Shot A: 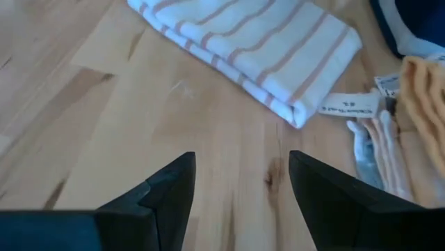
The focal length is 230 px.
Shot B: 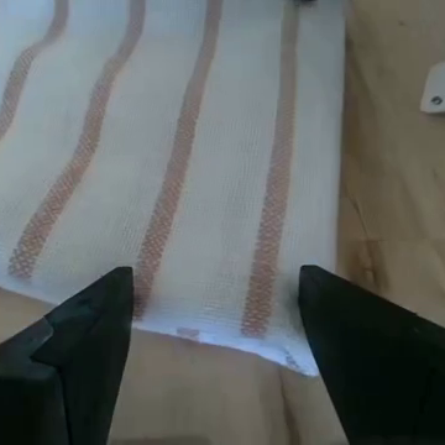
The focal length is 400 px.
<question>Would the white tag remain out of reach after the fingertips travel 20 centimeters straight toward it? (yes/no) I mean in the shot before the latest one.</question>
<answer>No</answer>
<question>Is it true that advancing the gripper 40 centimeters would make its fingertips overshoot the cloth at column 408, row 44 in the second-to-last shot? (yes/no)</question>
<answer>Yes</answer>
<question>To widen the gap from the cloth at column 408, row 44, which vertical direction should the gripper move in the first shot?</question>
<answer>Down</answer>
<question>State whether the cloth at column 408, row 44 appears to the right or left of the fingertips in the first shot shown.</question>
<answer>Right</answer>
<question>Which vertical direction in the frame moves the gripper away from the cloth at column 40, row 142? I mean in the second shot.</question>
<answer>Down</answer>
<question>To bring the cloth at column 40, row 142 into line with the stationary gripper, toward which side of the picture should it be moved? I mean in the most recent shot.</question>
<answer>Right</answer>
